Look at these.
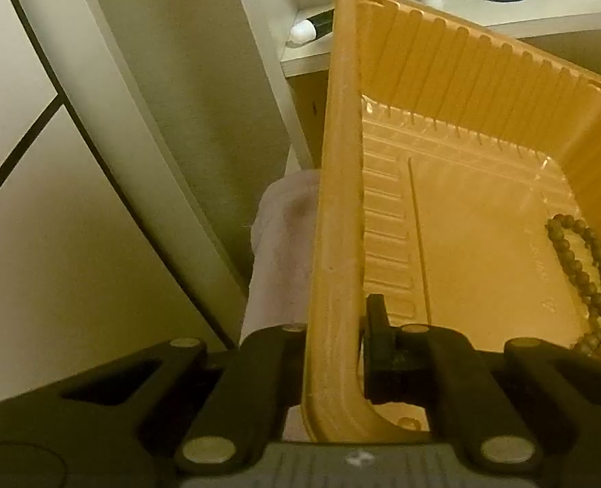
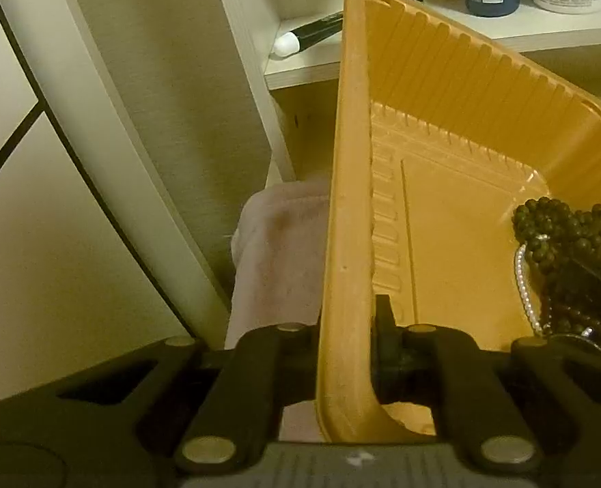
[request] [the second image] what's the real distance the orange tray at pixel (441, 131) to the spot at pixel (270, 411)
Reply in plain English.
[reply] It's about 10.2 inches.
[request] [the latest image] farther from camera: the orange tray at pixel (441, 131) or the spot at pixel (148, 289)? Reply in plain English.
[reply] The more distant is the spot at pixel (148, 289).
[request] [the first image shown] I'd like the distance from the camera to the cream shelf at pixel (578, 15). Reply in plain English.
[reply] It's roughly 10.7 inches from the lens.
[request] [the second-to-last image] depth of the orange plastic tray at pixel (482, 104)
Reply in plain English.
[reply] 11.5 inches, roughly.
